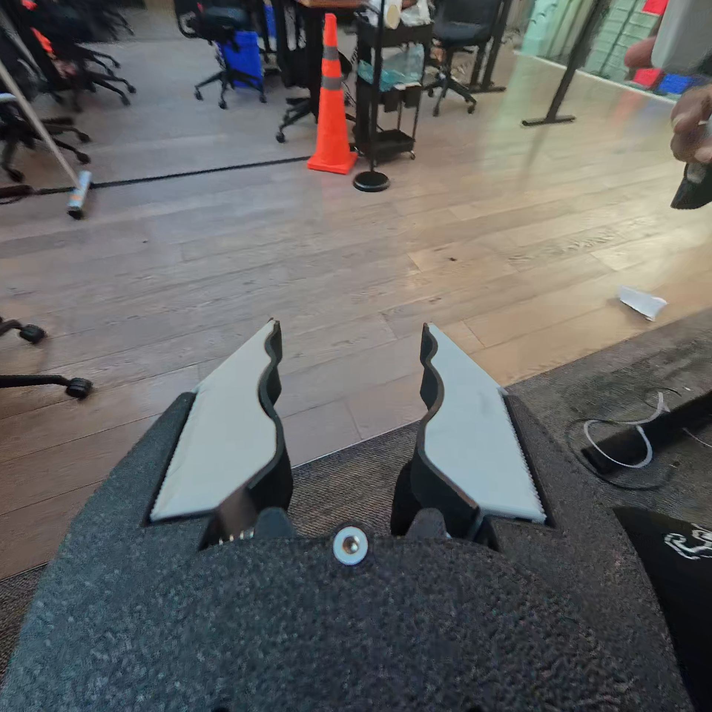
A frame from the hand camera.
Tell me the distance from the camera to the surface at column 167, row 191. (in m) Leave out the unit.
1.9
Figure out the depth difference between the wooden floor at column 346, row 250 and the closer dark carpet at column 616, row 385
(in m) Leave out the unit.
0.5
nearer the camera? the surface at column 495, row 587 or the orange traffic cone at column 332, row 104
surface at column 495, row 587
